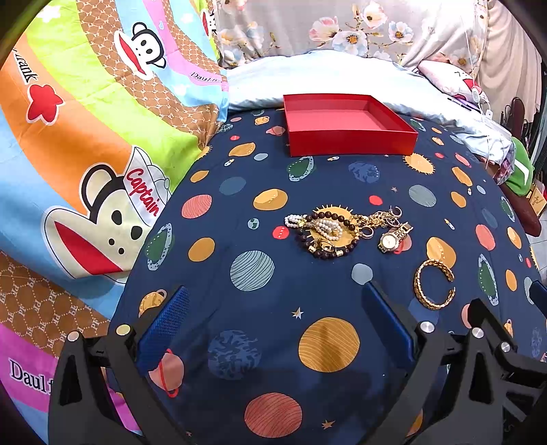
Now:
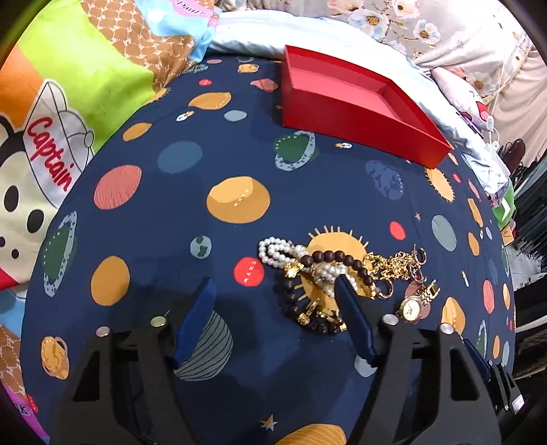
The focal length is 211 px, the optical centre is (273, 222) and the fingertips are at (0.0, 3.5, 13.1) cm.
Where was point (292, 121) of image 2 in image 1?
[296, 152]
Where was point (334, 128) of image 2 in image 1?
[326, 149]
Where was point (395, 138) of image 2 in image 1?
[373, 142]
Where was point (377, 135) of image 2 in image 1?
[355, 144]
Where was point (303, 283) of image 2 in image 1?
[311, 233]
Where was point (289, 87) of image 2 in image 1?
[288, 131]
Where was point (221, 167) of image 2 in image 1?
[258, 186]
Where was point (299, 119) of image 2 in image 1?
[301, 150]
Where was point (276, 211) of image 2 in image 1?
[292, 201]
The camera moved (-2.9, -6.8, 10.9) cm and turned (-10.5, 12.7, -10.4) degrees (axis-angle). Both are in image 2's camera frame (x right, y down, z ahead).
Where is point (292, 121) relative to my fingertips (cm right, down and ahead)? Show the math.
Match in image 1: (296, 152)
Lens distortion: small
Corrected for the turn = (296, 152) rotated by (10.5, -12.7, 10.4) degrees = (266, 108)
Disparity in x = 266 - 292 = -26 px
Pixels from centre = 266 - 273 = -7 px
Depth = (focal length · move right - pixels from centre · move ahead) / disparity = (211 · (-2.9) - (-7) · 10.9) / (-26) = (-611.9 - (-76.3)) / (-26) = -535.6 / (-26) = 20.6 cm
Right of the camera ≈ 2.0 cm
Down from the camera ≈ -10.8 cm
From the fingertips = (right, down, depth) - fingertips = (2.0, -10.8, 20.6) - (0.0, 3.5, 13.1) = (2.0, -14.3, 7.5) cm
Between the fingers? no
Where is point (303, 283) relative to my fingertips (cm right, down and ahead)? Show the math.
Match in image 1: (311, 233)
Lens distortion: small
Corrected for the turn = (311, 233) rotated by (10.5, -12.7, 10.4) degrees = (265, 197)
Disparity in y = 197 - 283 = -86 px
Pixels from centre = 197 - 222 = -25 px
Depth = (focal length · move down - pixels from centre · move ahead) / disparity = (211 · (-6.8) - (-25) · 10.9) / (-86) = (-1434.8 - (-272.5)) / (-86) = -1162.3 / (-86) = 13.5 cm
Right of the camera = (x - centre x) · depth / focal length = (303 - 273) · 13.5 / 211 = 1.9 cm
Down from the camera = (y - centre y) · depth / focal length = (283 - 222) · 13.5 / 211 = 3.9 cm
From the fingertips = (right, down, depth) - fingertips = (1.9, 3.9, 13.5) - (0.0, 3.5, 13.1) = (1.9, 0.4, 0.4) cm
Between the fingers? maybe
